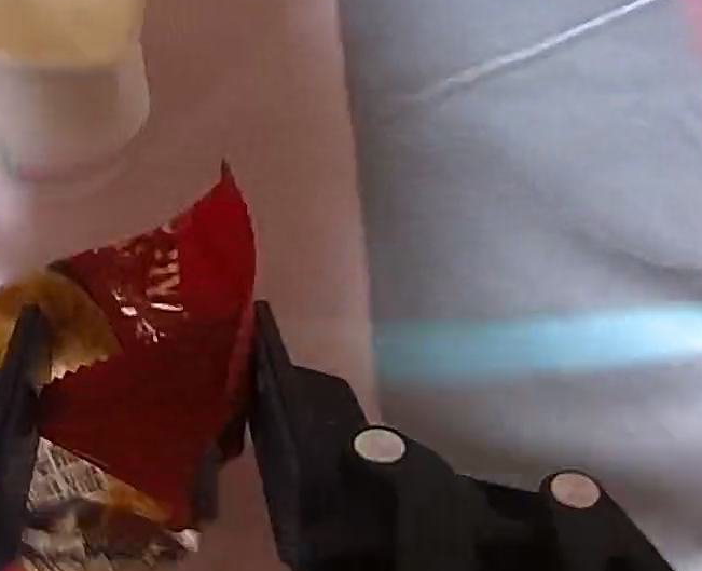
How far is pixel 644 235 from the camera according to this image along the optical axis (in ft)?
0.66

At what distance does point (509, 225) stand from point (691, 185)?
80 millimetres

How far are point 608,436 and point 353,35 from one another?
146 millimetres

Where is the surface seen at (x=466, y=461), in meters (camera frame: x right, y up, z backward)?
(0.032, -0.046, -0.170)

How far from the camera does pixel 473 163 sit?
19.7 cm

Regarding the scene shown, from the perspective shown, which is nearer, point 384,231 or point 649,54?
point 384,231

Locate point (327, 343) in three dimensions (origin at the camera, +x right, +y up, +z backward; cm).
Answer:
(-0.6, -1.5, -17.2)

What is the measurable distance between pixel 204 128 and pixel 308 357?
0.235 feet

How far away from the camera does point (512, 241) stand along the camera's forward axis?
0.19 meters

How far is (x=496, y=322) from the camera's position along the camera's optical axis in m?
0.18

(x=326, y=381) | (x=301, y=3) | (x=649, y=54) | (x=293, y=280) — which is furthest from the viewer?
(x=649, y=54)

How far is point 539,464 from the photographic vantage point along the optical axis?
174 mm

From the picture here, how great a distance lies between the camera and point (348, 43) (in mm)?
201

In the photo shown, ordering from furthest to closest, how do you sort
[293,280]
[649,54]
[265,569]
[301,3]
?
[649,54] > [301,3] > [293,280] > [265,569]

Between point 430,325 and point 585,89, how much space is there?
0.10 meters

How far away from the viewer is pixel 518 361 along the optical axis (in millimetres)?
181

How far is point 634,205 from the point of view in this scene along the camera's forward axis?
205 millimetres

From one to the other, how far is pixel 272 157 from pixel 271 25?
48 millimetres

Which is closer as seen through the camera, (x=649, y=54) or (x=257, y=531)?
(x=257, y=531)

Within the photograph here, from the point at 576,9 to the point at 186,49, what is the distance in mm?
147

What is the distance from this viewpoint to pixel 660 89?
0.732 feet

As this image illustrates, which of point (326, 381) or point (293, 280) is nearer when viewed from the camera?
point (326, 381)

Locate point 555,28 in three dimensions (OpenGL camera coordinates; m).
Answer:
(0.079, 0.086, -0.221)
